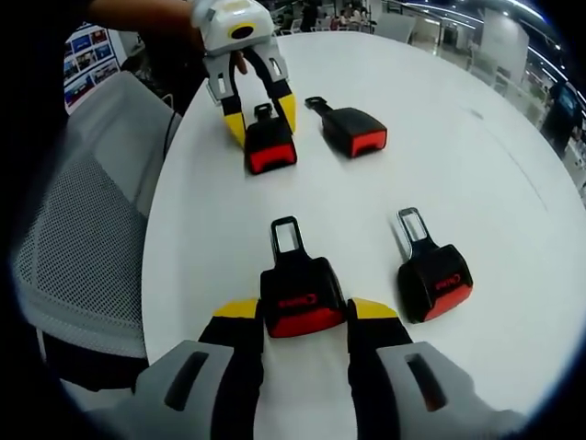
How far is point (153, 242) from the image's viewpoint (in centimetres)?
17.5

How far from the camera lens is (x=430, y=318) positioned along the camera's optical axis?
0.309 feet

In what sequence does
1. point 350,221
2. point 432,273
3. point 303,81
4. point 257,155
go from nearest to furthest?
point 432,273 < point 350,221 < point 257,155 < point 303,81

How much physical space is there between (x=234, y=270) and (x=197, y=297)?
0.04m

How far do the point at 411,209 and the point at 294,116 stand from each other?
169 mm

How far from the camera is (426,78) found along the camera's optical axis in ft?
1.11

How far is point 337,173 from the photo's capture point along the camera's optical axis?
0.19 m

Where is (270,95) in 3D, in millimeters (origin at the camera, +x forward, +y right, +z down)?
(204, -28, -153)

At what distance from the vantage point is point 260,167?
192 mm

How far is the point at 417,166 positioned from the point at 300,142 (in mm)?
139

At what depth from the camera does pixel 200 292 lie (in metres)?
0.14

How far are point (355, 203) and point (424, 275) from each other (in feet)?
0.28

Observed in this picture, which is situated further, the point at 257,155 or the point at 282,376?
the point at 257,155

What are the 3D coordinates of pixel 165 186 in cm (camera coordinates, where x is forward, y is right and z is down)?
(22.1, -17.4, -4.5)

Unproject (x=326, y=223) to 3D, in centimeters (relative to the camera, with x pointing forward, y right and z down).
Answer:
(15.9, 2.7, 0.3)

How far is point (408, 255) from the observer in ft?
0.43

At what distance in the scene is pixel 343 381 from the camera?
0.09 m

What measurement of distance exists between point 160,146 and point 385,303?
0.46 m

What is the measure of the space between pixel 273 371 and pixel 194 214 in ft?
0.54

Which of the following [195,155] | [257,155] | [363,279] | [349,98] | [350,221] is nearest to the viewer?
[363,279]

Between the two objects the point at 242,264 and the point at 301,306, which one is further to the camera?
the point at 242,264

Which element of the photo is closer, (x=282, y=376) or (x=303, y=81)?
(x=282, y=376)

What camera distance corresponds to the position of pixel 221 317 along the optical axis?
0.08 metres
